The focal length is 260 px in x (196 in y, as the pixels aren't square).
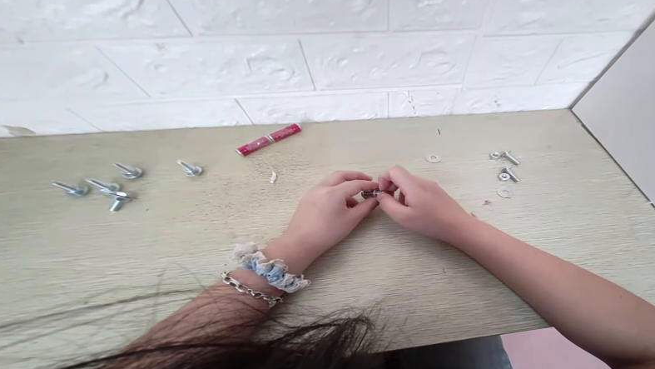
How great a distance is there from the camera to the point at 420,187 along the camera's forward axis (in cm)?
24.9

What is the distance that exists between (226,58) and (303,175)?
18.0 centimetres

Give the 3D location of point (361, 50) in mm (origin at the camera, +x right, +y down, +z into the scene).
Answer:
(44, -197, 345)

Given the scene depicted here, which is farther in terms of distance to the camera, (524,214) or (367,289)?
(524,214)

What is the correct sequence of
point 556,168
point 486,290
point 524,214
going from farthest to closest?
point 556,168 → point 524,214 → point 486,290

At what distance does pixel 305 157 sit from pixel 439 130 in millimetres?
206

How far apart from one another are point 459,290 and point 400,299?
6.3cm

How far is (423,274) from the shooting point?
24.8 cm

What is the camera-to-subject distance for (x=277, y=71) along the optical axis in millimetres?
383

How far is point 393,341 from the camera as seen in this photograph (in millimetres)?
208

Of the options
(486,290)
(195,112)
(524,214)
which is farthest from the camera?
(195,112)

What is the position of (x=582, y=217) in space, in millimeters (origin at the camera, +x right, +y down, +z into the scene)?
(311, 47, 257)

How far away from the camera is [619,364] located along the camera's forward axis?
0.130 metres

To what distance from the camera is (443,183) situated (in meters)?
0.328

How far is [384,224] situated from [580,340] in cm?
23.5

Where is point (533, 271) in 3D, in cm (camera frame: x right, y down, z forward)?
(17.6, 9.6, 18.1)

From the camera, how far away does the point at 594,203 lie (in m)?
0.268

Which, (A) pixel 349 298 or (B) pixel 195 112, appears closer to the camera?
(A) pixel 349 298

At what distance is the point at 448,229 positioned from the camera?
0.757ft

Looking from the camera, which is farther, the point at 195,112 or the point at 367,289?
the point at 195,112

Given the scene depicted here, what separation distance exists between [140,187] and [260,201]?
0.158 m

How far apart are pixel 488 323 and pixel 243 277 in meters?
0.234

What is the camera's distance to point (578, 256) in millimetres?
225
